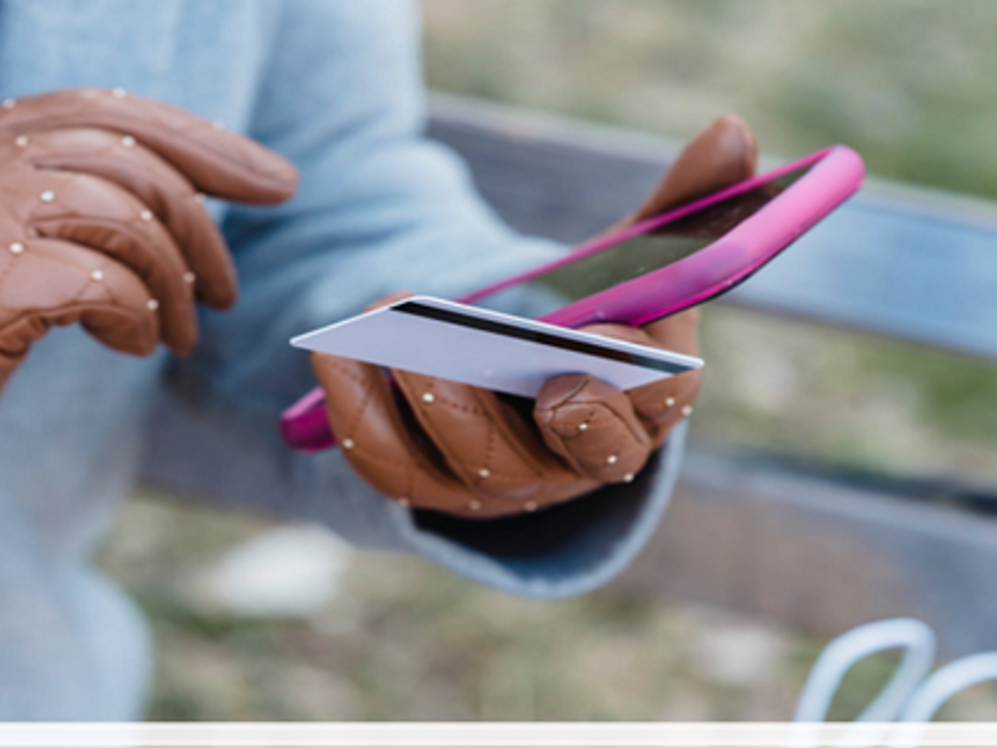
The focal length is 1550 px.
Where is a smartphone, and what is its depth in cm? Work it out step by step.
Position in the image: (656, 260)
Edge pixels: (281, 426), (860, 169)
Size in pixels = sqrt((860 - 281)^2 + (426 - 169)^2) = 633 px
Real size ≈ 15.5 cm
Distance from the camera = focal length * real size / size in pixels = 1550 * 15.5 / 633 = 38.0 cm
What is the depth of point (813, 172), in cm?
38.3
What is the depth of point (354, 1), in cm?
51.7
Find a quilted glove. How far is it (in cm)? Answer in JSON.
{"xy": [8, 271], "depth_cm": 38.3}
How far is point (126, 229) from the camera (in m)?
0.389
